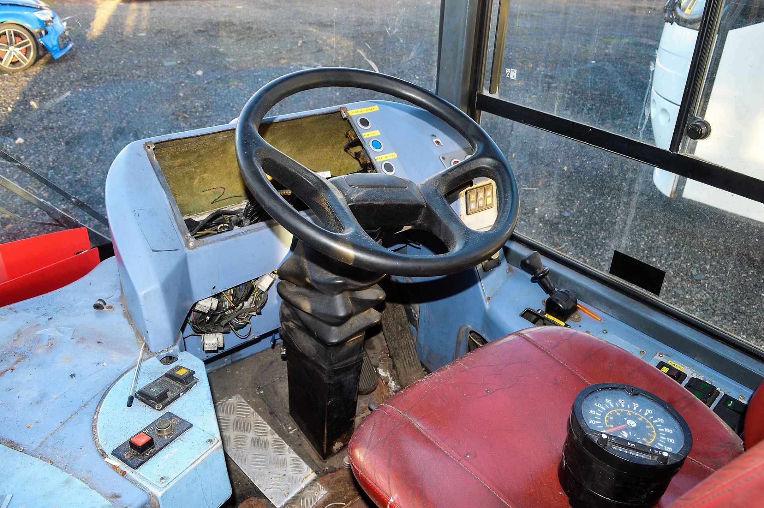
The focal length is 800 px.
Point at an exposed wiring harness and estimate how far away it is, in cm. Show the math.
Location: (231, 218)
Edges: (189, 230), (293, 199)
Apparent size = sqrt((293 - 189)**2 + (230 - 199)**2) = 109 px
Physical size ~ 19.2 cm
Depth = focal length * physical size / apparent size = 800 * 19.2 / 109 = 140.9 cm
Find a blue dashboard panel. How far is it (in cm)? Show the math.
Location: (249, 248)
Edges: (121, 272), (445, 122)
Apparent size = sqrt((445 - 121)**2 + (272 - 122)**2) = 357 px
Physical size ~ 56.9 cm
Depth = focal length * physical size / apparent size = 800 * 56.9 / 357 = 127.5 cm
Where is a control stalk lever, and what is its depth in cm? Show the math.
Location: (556, 295)
Edges: (526, 256), (570, 316)
Apparent size = sqrt((570 - 526)**2 + (316 - 256)**2) = 74 px
Physical size ~ 14.0 cm
Depth = focal length * physical size / apparent size = 800 * 14.0 / 74 = 151.4 cm
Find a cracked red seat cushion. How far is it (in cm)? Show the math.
Location: (510, 424)
Edges: (348, 451), (697, 399)
Apparent size = sqrt((697 - 348)**2 + (451 - 399)**2) = 353 px
Physical size ~ 48.6 cm
Depth = focal length * physical size / apparent size = 800 * 48.6 / 353 = 110.1 cm
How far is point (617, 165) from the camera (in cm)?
147.5
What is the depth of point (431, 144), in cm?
151.4
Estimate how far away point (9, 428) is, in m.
1.052
